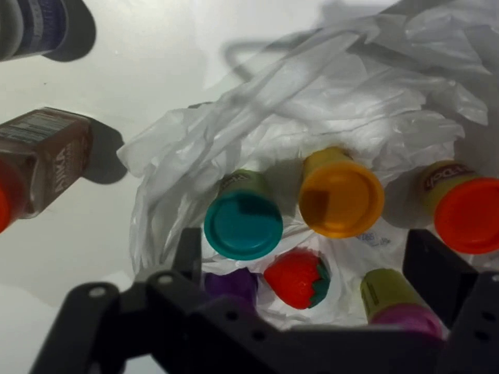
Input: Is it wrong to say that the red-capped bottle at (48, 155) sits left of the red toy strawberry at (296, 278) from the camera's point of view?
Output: No
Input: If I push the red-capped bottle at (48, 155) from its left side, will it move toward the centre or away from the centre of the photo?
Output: Toward the centre
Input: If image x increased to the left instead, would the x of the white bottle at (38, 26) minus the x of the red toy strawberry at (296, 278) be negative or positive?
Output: Positive
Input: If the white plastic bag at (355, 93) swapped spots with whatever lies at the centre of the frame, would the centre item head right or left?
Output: Right
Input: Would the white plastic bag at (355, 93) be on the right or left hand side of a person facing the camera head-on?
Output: Left
